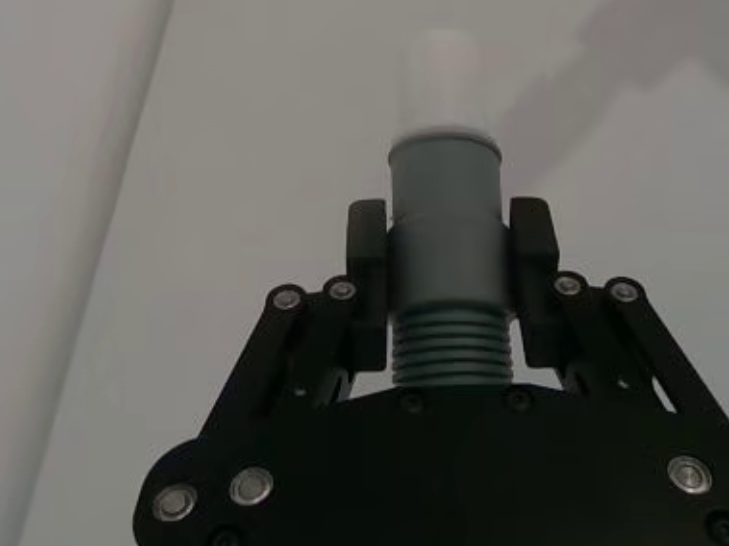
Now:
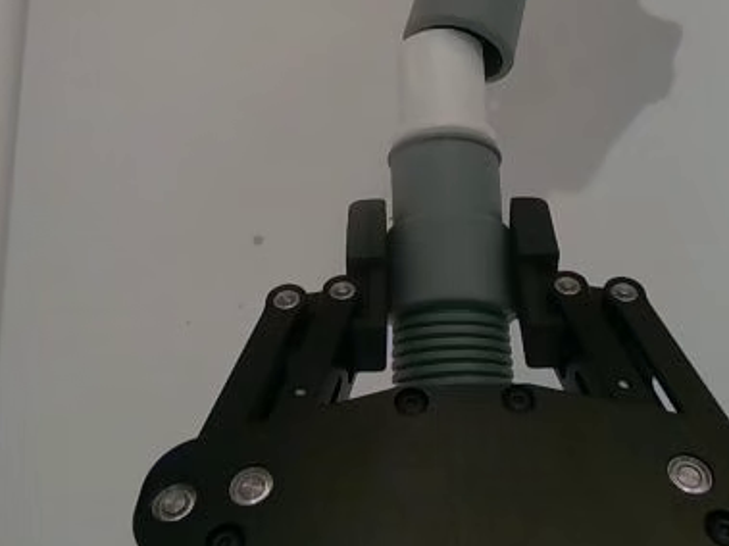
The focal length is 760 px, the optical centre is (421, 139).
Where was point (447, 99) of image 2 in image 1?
moved
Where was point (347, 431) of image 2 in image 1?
on the gripper
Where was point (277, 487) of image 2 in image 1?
on the gripper
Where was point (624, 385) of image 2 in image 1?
on the gripper
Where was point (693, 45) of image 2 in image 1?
out of view
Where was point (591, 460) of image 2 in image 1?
on the gripper
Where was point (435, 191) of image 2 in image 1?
moved
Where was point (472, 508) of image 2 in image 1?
on the gripper
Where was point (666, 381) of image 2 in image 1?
on the gripper
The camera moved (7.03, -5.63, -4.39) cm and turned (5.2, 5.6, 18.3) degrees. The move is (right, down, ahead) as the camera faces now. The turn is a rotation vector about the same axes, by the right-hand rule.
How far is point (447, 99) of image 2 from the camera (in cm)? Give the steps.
Match in image 1: it moved, so can't triangulate
Estimated depth ≈ 15.8 cm
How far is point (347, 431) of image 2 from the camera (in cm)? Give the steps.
Match in image 1: it moves with the camera, so can't triangulate
Estimated depth ≈ 10.0 cm
